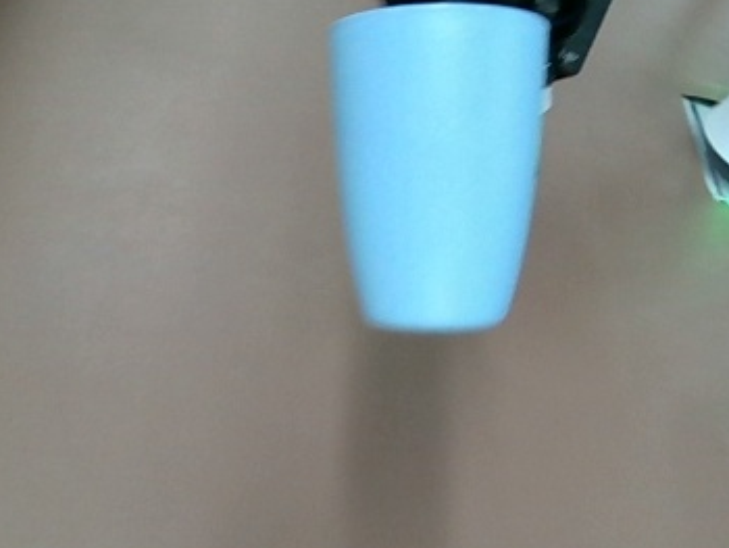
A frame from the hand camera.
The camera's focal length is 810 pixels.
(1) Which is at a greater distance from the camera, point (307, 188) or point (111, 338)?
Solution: Point (307, 188).
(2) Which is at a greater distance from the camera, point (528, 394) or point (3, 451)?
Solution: Point (528, 394).
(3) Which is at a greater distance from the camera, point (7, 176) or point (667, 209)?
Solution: Point (667, 209).
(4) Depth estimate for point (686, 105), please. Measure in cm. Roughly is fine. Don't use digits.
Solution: One hundred seven centimetres.
